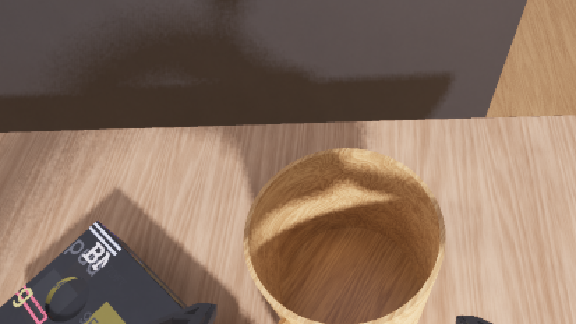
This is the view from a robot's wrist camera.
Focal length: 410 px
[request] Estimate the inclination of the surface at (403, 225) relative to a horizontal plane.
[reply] 90°
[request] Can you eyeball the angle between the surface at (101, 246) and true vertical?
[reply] 90°
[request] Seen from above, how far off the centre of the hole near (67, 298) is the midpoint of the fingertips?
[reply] 18.6 centimeters
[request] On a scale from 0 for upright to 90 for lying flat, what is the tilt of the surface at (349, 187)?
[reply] 0°
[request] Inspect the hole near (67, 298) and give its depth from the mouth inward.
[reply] 0.4 centimeters
